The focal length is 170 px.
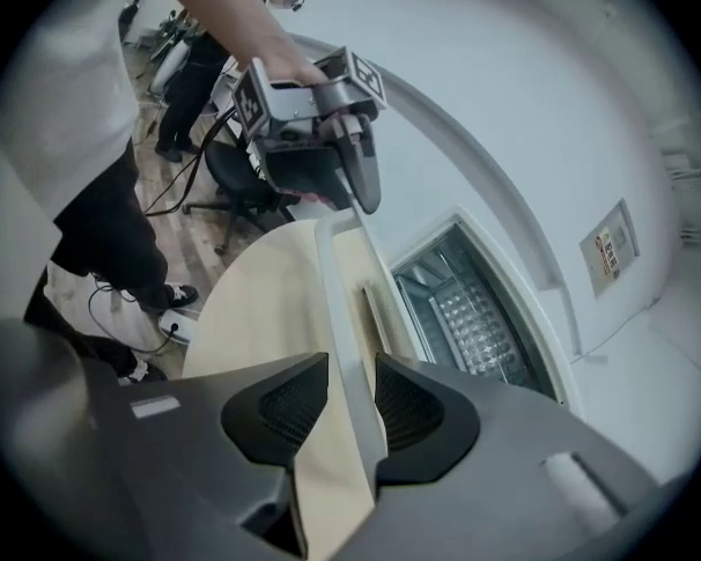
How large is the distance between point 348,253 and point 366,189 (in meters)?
0.30

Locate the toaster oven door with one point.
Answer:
[347, 290]

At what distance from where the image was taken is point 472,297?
40.3 cm

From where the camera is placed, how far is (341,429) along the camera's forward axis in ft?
0.63

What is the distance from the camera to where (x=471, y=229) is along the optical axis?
9.32 inches

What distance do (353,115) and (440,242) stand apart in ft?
0.81

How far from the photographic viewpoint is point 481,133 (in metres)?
0.63

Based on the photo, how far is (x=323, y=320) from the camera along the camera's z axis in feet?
0.92

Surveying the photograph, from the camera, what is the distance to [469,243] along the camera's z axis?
0.26 metres

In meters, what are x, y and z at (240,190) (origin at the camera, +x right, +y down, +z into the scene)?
(-0.563, -0.452, 0.733)

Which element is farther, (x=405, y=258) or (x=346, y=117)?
(x=405, y=258)

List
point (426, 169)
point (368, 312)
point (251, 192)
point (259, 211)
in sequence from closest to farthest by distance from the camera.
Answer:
point (368, 312) < point (251, 192) < point (426, 169) < point (259, 211)

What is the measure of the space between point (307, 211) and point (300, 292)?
1.37 metres

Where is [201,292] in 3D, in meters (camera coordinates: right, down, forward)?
(-0.781, 0.071, 0.758)

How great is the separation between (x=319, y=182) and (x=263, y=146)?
0.07 metres

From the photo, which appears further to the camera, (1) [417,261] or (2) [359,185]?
(1) [417,261]

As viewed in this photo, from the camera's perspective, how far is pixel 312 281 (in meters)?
0.31

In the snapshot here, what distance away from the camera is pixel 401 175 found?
102.2 centimetres
